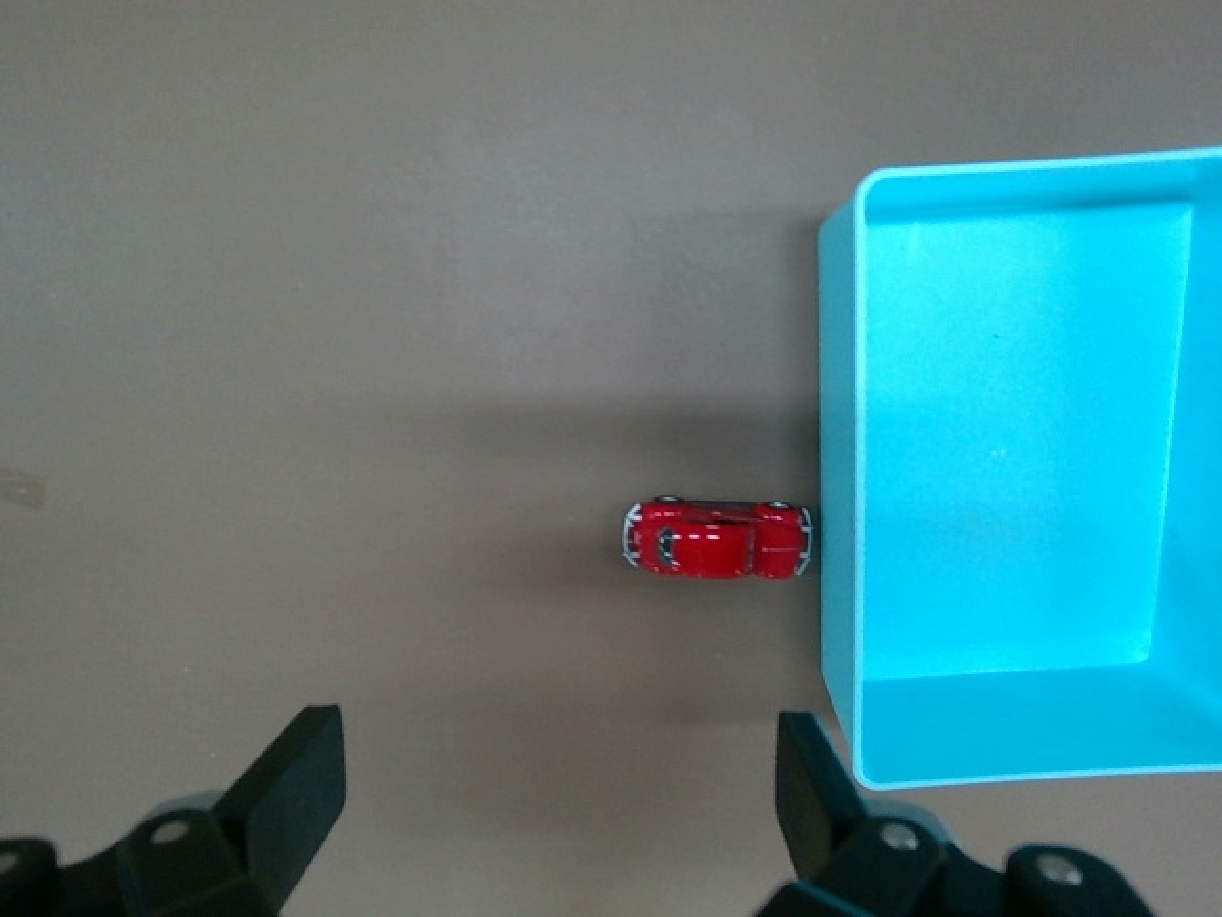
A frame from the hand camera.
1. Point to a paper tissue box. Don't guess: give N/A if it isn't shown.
N/A
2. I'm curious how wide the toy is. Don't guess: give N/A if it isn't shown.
5 centimetres
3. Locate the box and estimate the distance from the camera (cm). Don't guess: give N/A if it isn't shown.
column 841, row 478, 40 centimetres
